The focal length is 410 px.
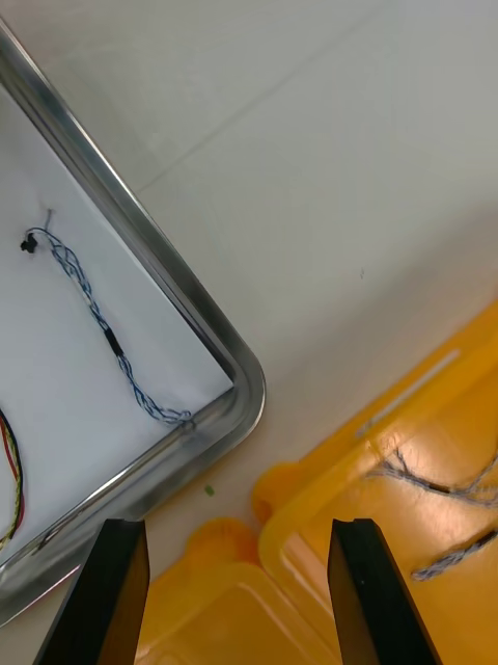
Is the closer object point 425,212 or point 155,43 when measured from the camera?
point 155,43

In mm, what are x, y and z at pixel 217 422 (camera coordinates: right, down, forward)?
(-15, 60, 273)

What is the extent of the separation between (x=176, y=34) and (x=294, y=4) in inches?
3.29

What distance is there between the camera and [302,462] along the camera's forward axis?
298 mm

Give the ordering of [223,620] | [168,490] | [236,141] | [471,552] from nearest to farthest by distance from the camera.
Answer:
[168,490] < [236,141] < [223,620] < [471,552]

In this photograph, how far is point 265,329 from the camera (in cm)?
29.0

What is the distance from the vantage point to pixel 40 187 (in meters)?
0.261

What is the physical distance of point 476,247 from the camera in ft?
1.009

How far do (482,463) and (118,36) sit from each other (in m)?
0.404

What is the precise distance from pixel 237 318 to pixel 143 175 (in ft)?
0.375

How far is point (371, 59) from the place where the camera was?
11.27 inches

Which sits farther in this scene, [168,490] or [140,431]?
[140,431]

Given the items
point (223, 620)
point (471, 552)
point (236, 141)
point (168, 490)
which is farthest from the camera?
point (471, 552)

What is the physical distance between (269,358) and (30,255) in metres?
0.173

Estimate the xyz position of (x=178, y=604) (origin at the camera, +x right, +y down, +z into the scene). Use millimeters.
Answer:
(-34, 152, 226)

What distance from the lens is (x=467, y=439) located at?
31.6 centimetres

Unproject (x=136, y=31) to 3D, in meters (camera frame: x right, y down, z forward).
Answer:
(-0.068, -0.196, 0.264)

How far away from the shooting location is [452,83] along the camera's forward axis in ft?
0.970

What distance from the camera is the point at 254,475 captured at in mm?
298

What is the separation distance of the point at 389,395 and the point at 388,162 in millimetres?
169

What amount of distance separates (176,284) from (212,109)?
124mm

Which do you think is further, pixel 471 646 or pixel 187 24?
pixel 471 646

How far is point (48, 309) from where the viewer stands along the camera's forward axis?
0.267 metres
